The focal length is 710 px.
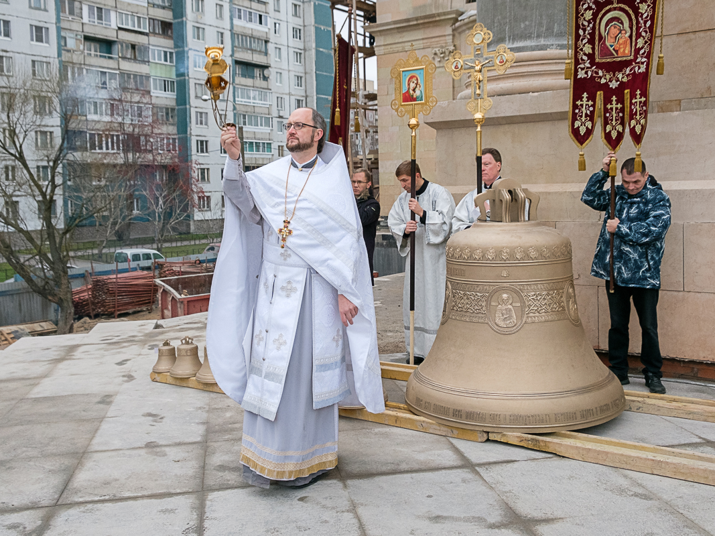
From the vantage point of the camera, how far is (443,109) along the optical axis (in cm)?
624

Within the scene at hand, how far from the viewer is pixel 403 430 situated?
4.22 metres

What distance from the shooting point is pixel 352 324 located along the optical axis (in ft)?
11.9

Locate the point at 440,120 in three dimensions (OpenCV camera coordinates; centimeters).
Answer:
(73, -130, 628)

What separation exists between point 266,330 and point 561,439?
1.65 meters

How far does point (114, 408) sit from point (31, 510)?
1682mm

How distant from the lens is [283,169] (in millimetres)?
3706

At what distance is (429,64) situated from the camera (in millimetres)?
5387

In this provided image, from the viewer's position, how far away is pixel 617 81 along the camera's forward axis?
4.91m

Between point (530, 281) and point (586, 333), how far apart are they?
1776mm

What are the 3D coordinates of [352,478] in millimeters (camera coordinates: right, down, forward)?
(-27, 1046, 3537)

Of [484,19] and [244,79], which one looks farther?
[244,79]

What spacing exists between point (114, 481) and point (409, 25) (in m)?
17.7

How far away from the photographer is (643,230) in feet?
15.4

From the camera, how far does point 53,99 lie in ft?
79.6

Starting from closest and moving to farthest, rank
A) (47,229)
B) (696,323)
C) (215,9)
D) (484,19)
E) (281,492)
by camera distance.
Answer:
(281,492) → (696,323) → (484,19) → (47,229) → (215,9)

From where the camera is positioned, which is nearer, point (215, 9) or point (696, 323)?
point (696, 323)

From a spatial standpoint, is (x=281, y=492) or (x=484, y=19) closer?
(x=281, y=492)

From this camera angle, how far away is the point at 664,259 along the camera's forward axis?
521cm

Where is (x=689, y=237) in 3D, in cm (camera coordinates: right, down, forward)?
(237, -22, 510)

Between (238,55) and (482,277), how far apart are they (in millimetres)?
37641

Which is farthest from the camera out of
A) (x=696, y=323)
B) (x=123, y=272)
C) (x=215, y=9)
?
(x=215, y=9)

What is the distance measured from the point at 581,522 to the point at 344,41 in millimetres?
5715
